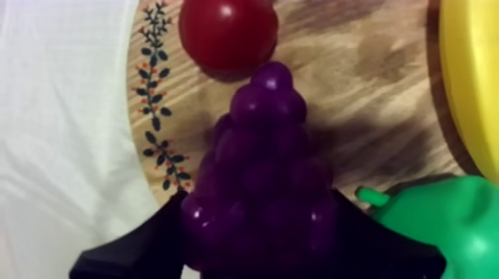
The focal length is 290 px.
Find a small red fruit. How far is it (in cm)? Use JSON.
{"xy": [229, 34], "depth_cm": 12.3}
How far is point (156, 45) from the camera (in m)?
0.17
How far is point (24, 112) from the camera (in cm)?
23.1
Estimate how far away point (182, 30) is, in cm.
12.9
